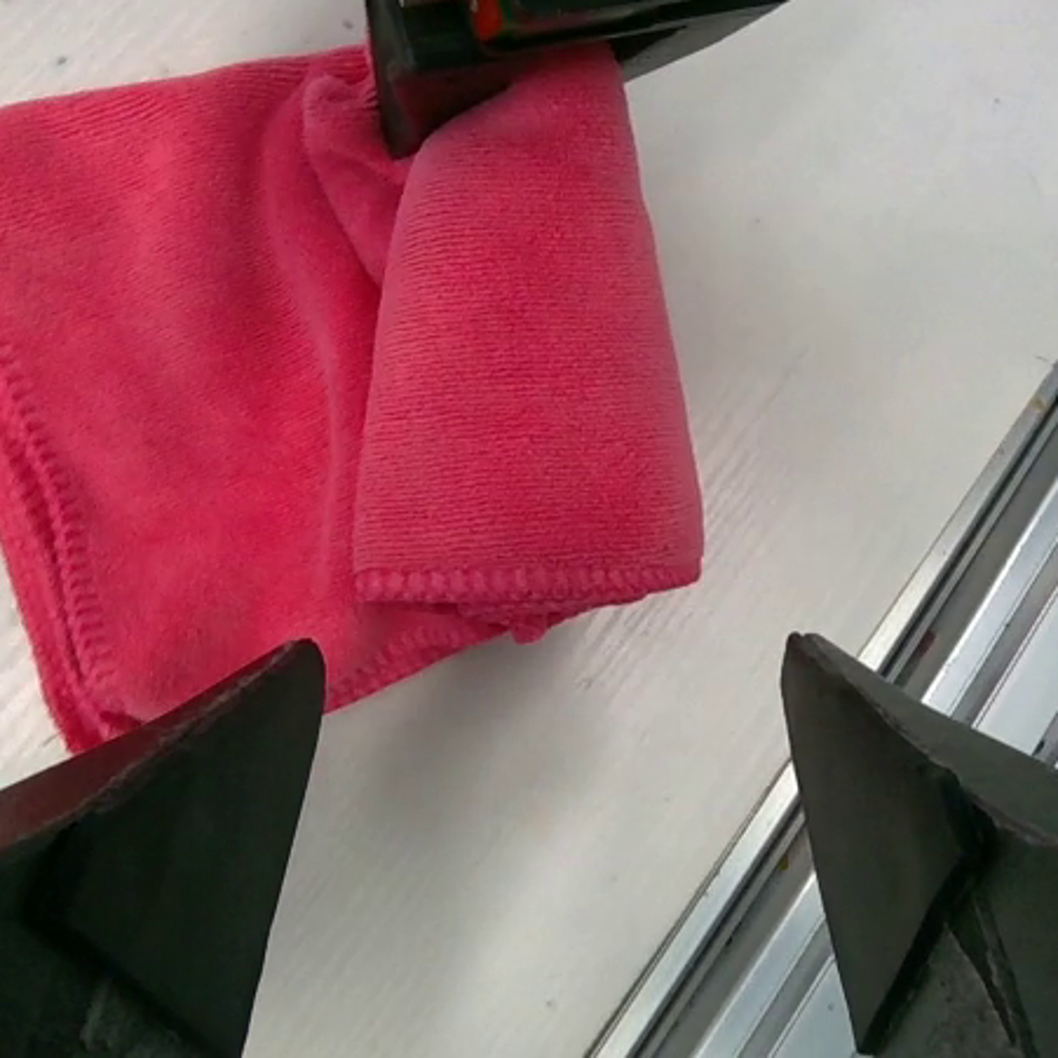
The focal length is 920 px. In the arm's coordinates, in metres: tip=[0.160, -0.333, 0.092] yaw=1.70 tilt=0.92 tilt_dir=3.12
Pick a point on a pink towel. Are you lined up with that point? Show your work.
Pink towel: at (296, 383)
Going straight down, the gripper lands at: (513, 625)
Gap right in the image ≈ -0.050 m
Gap up in the image ≈ 0.056 m
Image right, in the arm's axes = (cos(yaw), sin(yaw)) = (cos(1.70), sin(1.70)) = (-0.129, 0.992)
Image up, in the arm's axes = (-sin(yaw), cos(yaw)) = (-0.992, -0.129)
Move = gap right × image right + gap up × image up = -0.050 × (-0.129, 0.992) + 0.056 × (-0.992, -0.129) = (-0.049, -0.057) m
New position = tip + move = (0.160, -0.333) + (-0.049, -0.057) = (0.111, -0.390) m
Distance to move = √((-0.049)² + (-0.057)²) = 0.075 m
Lined up (within 0.02 m)? 0.075 ≥ 0.02, so no
